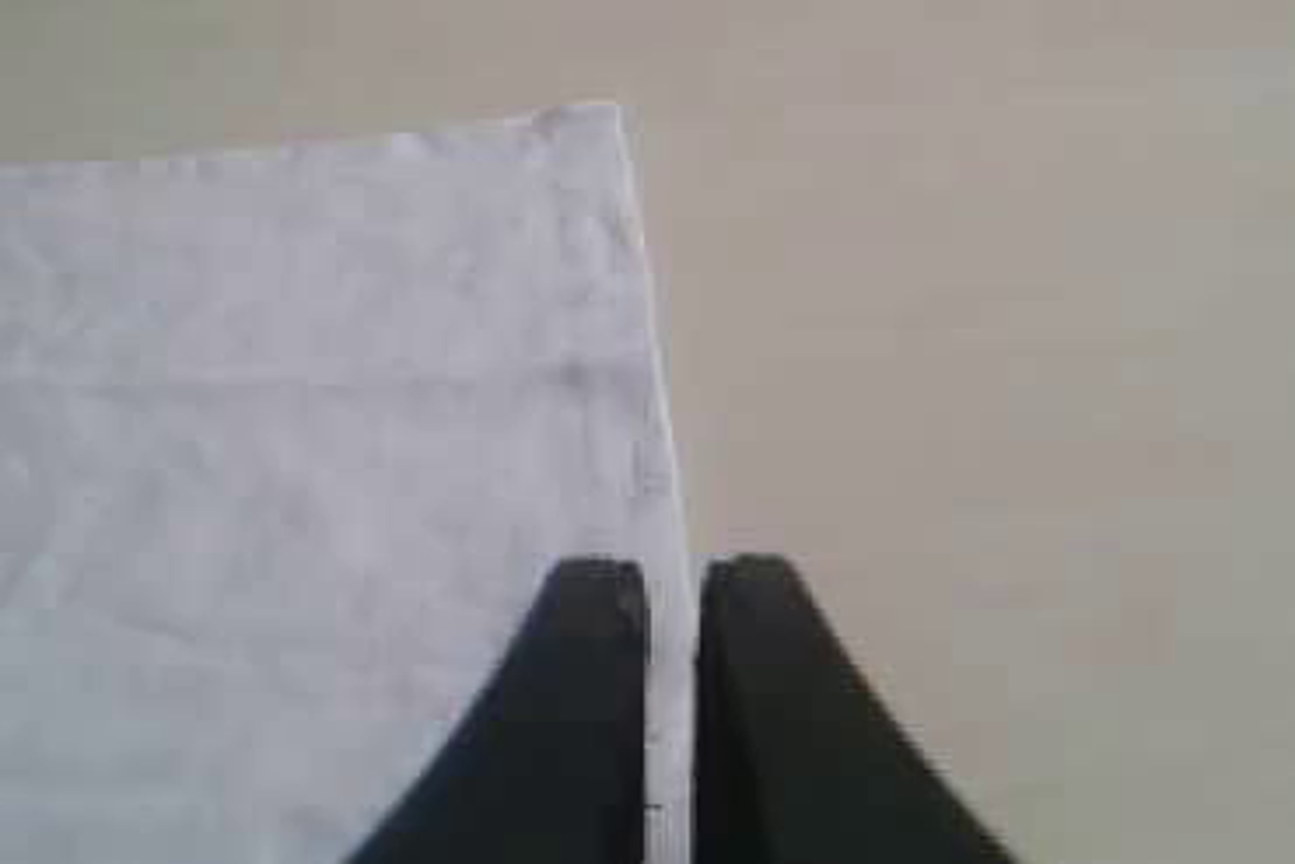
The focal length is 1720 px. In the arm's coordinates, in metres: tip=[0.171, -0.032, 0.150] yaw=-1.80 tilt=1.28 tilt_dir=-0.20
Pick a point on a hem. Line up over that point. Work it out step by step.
Hem: at (645, 344)
Spot straight below the gripper: below the picture
Error right in the picture ≈ -0.015 m
Error up in the picture ≈ 0.256 m
Picture right, in the arm's axes = (cos(yaw), sin(yaw)) = (cos(-1.80), sin(-1.80)) = (-0.227, -0.974)
Picture up, in the arm's axes = (-sin(yaw), cos(yaw)) = (0.974, -0.227)
Move = error right × picture right + error up × picture up = -0.015 × (-0.227, -0.974) + 0.256 × (0.974, -0.227) = (0.253, -0.044) m
New position = tip + move = (0.171, -0.032) + (0.253, -0.044) = (0.424, -0.076) m
Length of the move = √(0.253² + (-0.044)²) = 0.257 m
Already lined up (within 0.02 m)? 0.257 ≥ 0.02, so no
